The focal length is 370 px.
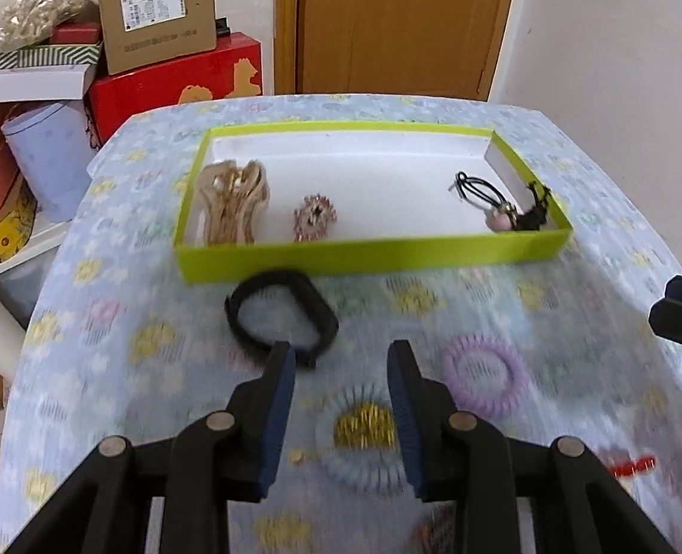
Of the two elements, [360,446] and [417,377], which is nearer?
[417,377]

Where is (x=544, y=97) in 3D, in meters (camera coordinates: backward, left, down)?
(-1.153, -0.803, -0.692)

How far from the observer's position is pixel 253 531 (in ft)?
0.44

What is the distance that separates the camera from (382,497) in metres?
0.15

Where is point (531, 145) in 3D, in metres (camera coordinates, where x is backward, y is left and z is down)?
(-0.388, -0.236, -0.160)

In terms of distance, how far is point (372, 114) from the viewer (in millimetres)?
393

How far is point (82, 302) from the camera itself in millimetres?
203

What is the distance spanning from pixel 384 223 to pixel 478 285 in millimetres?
82

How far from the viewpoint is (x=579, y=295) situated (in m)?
0.24

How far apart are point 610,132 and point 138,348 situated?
1423 mm

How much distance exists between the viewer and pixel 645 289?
244 mm

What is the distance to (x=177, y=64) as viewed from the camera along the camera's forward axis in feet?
2.02

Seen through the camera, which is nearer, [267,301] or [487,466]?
[487,466]

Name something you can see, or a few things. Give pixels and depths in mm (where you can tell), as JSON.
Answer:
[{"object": "pale blue spiral tie", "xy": [363, 443]}, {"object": "lime-green tray", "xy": [375, 256], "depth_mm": 222}, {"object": "black band", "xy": [279, 318]}, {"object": "purple spiral tie", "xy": [485, 375]}, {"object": "red clip", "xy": [634, 467]}, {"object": "pink bead", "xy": [500, 222], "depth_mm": 264}]

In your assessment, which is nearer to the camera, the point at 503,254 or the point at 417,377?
the point at 417,377

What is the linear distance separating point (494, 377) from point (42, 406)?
267 mm

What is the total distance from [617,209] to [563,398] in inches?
10.49

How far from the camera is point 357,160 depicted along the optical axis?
32.1 cm
